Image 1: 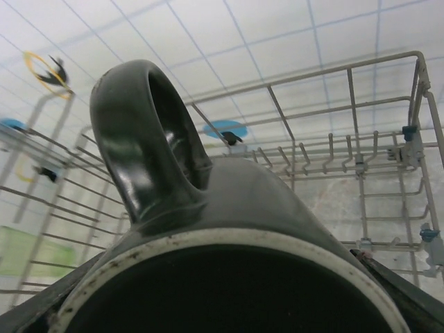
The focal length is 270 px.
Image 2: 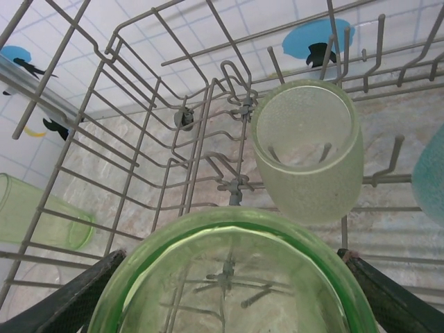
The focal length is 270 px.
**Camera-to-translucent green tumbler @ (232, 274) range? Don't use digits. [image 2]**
nine centimetres

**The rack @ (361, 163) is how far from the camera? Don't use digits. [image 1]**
thirty-six centimetres

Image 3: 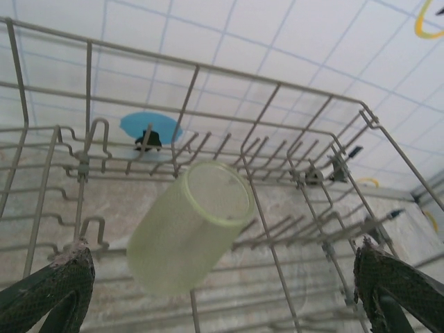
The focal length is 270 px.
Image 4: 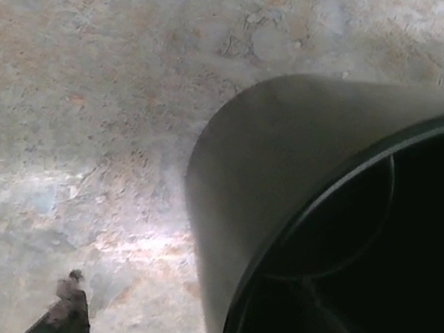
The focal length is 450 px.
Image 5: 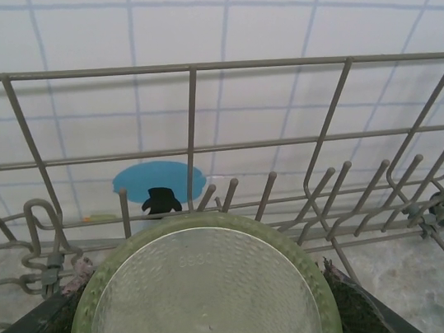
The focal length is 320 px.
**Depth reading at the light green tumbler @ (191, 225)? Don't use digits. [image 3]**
eighteen centimetres

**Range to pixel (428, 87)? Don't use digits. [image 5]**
twenty-eight centimetres

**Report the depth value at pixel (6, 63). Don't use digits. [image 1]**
forty-four centimetres

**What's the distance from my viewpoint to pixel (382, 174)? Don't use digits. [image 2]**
twenty-seven centimetres

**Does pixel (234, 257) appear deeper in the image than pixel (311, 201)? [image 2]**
no

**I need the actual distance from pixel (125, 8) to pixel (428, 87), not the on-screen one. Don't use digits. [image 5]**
twenty-five centimetres

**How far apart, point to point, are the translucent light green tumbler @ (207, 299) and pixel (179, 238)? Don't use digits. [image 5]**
two centimetres

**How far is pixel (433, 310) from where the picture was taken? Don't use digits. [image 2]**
six centimetres

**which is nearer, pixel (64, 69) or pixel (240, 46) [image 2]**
pixel (240, 46)

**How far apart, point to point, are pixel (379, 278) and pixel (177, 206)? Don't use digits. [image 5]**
twenty centimetres

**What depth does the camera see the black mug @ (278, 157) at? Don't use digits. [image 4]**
nine centimetres

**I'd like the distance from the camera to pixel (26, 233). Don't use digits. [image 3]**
twenty-eight centimetres

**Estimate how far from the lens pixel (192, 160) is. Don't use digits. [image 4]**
fifteen centimetres

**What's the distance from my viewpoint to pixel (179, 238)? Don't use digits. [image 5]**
nine centimetres

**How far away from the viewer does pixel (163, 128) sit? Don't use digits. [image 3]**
forty-one centimetres

